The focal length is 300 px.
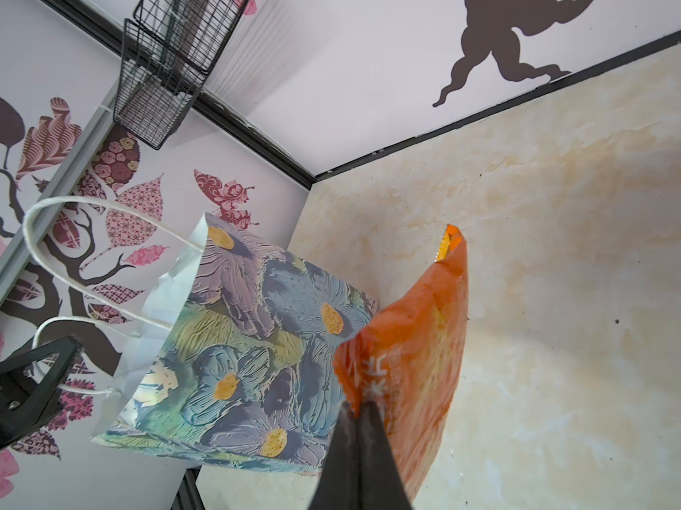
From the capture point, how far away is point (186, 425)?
22.9 cm

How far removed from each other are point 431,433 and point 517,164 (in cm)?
35.4

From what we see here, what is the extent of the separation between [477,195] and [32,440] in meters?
0.854

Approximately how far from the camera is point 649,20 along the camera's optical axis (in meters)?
0.300

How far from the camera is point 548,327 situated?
27.0 centimetres

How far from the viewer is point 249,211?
805 millimetres

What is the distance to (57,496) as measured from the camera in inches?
23.62

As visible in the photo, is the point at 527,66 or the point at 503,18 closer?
the point at 503,18

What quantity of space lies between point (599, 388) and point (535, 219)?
164 mm

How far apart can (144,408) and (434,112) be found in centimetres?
54.7

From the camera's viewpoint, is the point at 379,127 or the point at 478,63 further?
the point at 379,127

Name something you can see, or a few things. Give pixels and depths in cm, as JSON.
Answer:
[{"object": "orange packet", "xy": [415, 347], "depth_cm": 10.1}]

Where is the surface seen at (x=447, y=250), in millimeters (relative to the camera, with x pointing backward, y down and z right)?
(-169, -3, 62)

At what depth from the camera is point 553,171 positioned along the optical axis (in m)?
0.322

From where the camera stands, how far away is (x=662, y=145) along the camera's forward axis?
0.252m

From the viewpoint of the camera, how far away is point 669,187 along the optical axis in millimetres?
238

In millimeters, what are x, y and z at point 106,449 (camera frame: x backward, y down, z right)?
(-640, 365, -466)
